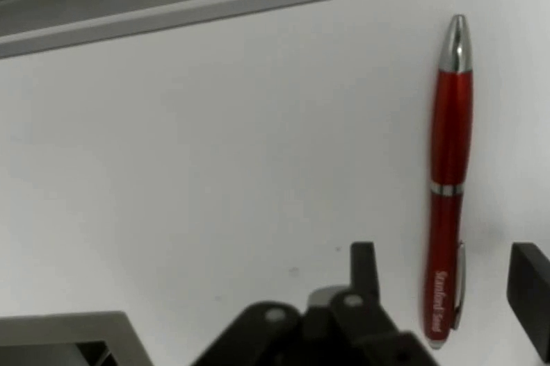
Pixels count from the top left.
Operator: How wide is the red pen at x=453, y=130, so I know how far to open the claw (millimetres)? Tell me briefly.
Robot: To fit around the red pen at x=453, y=130, the fingers should spread 11 mm.
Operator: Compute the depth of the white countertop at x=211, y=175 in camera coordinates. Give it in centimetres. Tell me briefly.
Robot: The depth of the white countertop at x=211, y=175 is 19.0 cm.
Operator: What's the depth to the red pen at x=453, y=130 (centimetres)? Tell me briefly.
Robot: In this image, the depth of the red pen at x=453, y=130 is roughly 16.5 cm.
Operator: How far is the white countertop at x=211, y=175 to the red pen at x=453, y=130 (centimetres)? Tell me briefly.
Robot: Going straight from the white countertop at x=211, y=175 to the red pen at x=453, y=130 covers 8.9 cm.
